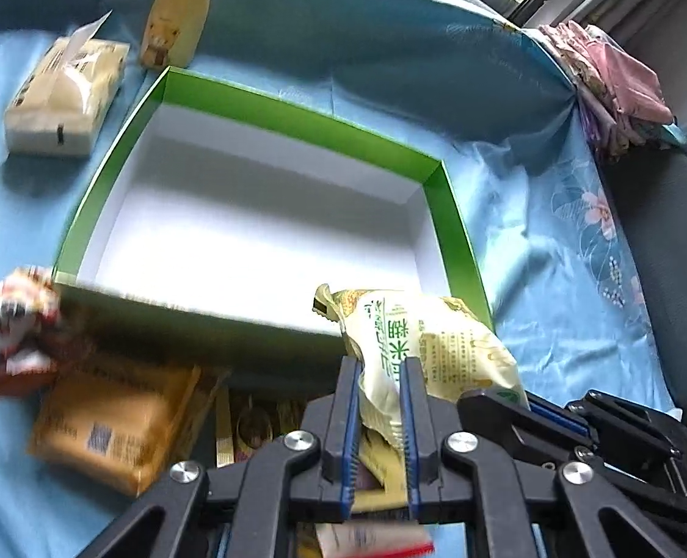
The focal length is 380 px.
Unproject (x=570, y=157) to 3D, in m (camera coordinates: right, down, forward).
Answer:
(0.452, -0.247, 0.625)

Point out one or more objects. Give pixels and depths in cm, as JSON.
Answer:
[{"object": "green box", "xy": [446, 217], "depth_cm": 32.1}, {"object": "yellow-green snack bag", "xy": [427, 353], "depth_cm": 12.9}]

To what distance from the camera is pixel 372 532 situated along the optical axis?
167 millimetres

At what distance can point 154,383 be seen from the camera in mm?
169

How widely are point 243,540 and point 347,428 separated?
0.039 metres

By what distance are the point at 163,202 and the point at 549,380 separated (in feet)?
1.346

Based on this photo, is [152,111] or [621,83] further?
[621,83]

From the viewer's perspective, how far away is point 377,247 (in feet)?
1.122

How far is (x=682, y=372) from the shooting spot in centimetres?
53.2

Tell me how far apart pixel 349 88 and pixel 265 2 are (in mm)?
174

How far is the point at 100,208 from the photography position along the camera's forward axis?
194 mm

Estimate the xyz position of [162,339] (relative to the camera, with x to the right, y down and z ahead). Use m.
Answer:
(-0.099, 0.032, 0.185)

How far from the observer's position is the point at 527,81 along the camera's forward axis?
1.867ft

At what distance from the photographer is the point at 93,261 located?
0.200 meters

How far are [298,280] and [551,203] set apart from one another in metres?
0.551

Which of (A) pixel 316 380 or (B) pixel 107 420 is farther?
(A) pixel 316 380

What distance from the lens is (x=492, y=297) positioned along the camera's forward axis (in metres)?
0.361

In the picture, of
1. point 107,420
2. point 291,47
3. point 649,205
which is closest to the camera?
point 107,420
